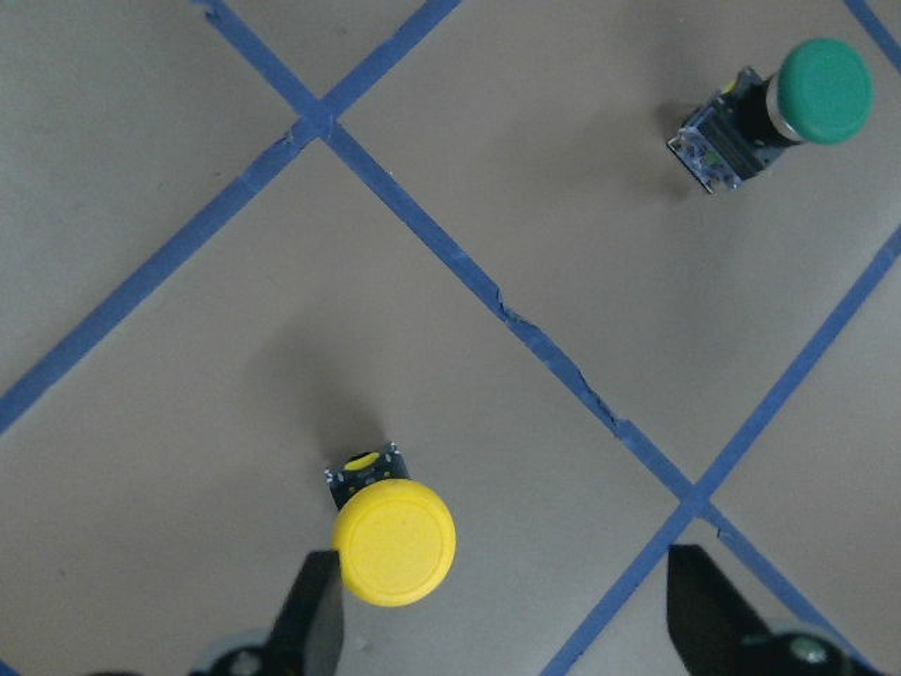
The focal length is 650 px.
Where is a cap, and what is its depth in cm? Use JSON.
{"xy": [396, 535], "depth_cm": 19.9}
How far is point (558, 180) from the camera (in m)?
0.292
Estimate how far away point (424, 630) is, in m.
0.278
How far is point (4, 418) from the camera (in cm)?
24.7
